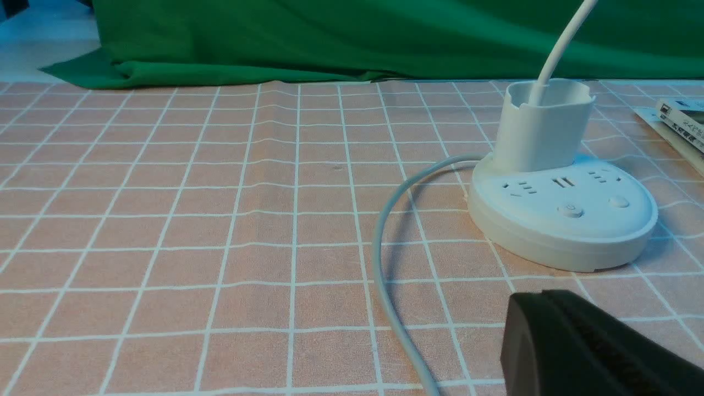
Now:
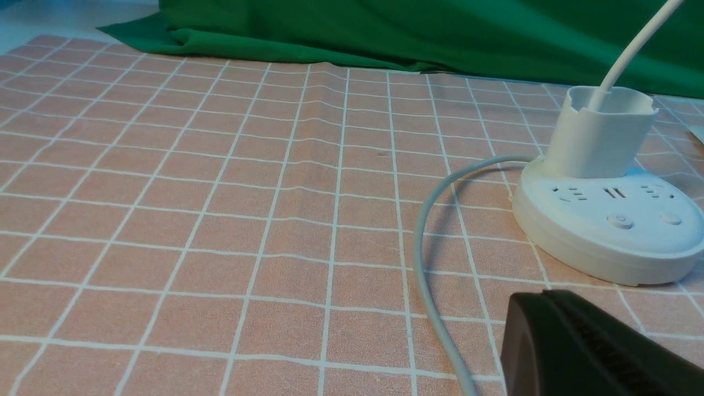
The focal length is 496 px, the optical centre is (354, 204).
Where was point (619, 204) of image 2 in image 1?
[568, 193]
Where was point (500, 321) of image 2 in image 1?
[465, 324]
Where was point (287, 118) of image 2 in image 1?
[240, 141]
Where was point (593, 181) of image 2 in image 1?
[541, 173]
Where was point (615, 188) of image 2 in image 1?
[563, 177]
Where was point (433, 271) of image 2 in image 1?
[395, 281]
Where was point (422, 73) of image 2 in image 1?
[373, 82]
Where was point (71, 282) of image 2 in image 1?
[24, 337]
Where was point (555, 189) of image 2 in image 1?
[506, 185]
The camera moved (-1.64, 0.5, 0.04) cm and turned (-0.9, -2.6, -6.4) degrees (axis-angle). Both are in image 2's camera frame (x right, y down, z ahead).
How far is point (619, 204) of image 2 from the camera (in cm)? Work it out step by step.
In image 1: (568, 193)
Lens distortion: small
Corrected for the turn = (568, 193) rotated by (0.9, 2.6, 6.4) degrees = (596, 211)
Parallax in x = 596 - 619 = -23 px
Pixels from centre = 596 - 354 = 242 px
Depth = (focal length · move right - pixels from centre · move ahead) / parallax = (496 · (-1.64) - 242 · 0.04) / (-23) = (-813.44 - 9.68) / (-23) = -823.12 / (-23) = 35.8 cm
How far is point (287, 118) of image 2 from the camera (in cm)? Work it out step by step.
In image 1: (240, 141)
Lens distortion: small
Corrected for the turn = (240, 141) rotated by (0.9, 2.6, 6.4) degrees = (271, 123)
Parallax in x = 271 - 287 = -16 px
Pixels from centre = 271 - 354 = -83 px
Depth = (focal length · move right - pixels from centre · move ahead) / parallax = (496 · (-1.64) - (-83) · 0.04) / (-16) = (-813.44 - (-3.32)) / (-16) = -810.12 / (-16) = 50.6 cm
